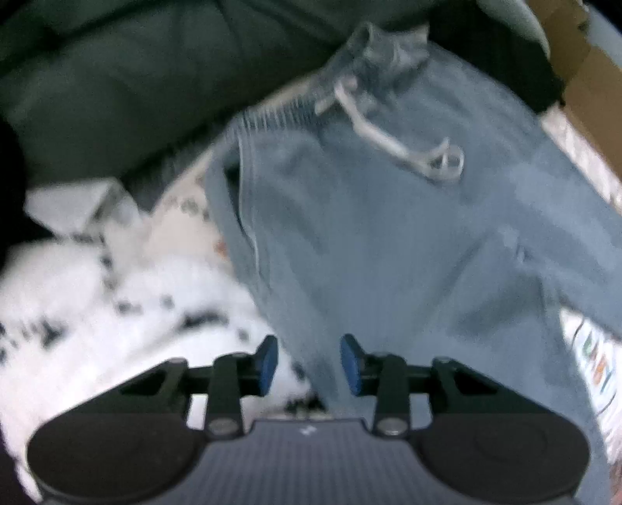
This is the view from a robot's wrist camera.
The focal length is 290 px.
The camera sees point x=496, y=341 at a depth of twenty-four centimetres.
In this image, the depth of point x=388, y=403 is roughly seven centimetres.
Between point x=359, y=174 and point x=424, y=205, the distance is seven centimetres.
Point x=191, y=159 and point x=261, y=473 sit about thirty-three centimetres from each other.
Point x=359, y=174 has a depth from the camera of twenty-seven centimetres.
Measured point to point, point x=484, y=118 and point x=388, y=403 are forty centimetres apart.
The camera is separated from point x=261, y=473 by four centimetres.
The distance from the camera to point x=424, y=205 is twenty-six centimetres.
